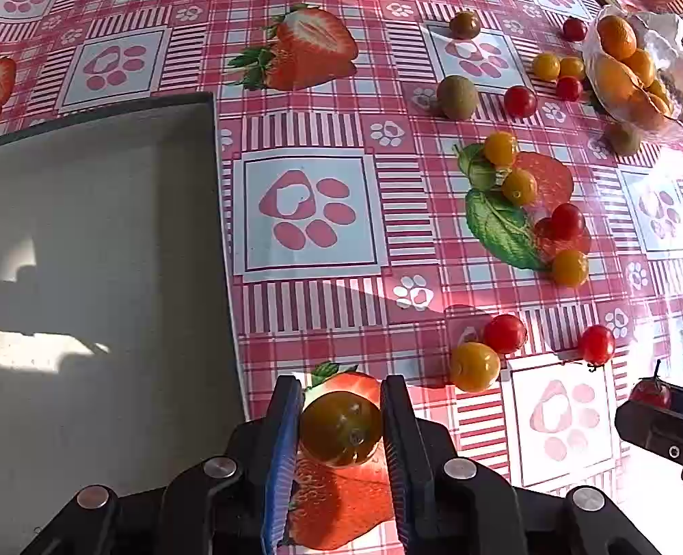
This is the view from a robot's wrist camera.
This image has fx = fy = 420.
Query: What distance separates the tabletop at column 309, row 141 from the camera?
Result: 22.5 centimeters
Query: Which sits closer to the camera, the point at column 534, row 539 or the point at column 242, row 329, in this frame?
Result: the point at column 534, row 539
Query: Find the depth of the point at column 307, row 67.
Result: 24.2 centimeters
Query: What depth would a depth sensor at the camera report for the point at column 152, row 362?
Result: 17.9 centimeters
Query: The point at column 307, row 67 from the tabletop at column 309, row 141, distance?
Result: 5.9 centimeters
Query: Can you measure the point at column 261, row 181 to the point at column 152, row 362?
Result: 10.7 centimeters
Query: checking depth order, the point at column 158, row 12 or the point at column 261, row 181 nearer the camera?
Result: the point at column 261, row 181
